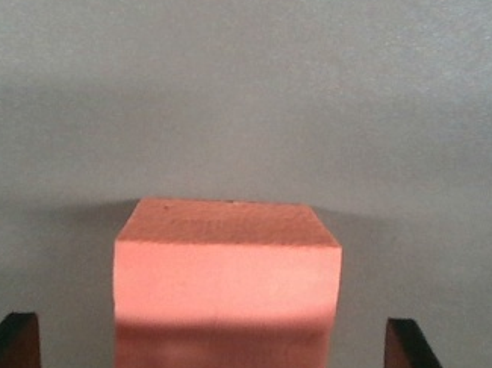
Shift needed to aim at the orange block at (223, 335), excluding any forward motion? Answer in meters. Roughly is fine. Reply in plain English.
Move the gripper 0.00 meters right and 0.01 meters up.
